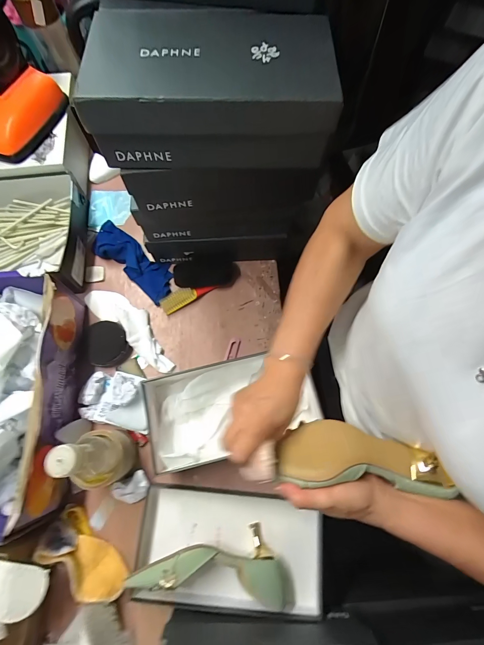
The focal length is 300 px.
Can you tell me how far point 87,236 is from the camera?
698 millimetres

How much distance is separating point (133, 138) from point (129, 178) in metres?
0.068

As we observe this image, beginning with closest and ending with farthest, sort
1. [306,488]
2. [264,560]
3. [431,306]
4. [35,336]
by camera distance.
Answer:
[431,306], [306,488], [264,560], [35,336]

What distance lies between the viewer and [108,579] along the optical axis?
0.473m

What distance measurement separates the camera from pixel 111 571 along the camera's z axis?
481mm

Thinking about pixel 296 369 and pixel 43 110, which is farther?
pixel 43 110

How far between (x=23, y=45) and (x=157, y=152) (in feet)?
2.348

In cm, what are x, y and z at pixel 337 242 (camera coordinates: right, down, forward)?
(11.3, -9.4, 34.8)

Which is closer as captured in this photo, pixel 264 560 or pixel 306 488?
pixel 306 488

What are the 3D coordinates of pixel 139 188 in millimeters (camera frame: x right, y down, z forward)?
(-153, -199, 439)

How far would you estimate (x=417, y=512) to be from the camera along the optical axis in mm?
304

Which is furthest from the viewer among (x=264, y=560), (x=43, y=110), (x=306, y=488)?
(x=43, y=110)

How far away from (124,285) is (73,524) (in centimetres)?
45.9

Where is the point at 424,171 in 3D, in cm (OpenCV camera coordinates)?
(13.8, -11.4, 22.3)

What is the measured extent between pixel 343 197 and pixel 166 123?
0.226m

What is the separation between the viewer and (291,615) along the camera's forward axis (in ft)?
1.488

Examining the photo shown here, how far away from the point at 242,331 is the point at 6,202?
635 mm

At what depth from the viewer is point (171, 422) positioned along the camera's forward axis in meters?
0.552

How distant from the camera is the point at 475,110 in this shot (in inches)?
7.24

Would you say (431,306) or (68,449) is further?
(68,449)

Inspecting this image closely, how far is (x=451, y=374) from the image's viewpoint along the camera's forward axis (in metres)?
0.224

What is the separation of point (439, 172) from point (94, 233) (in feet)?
2.319

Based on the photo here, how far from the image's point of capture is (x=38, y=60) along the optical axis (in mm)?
762
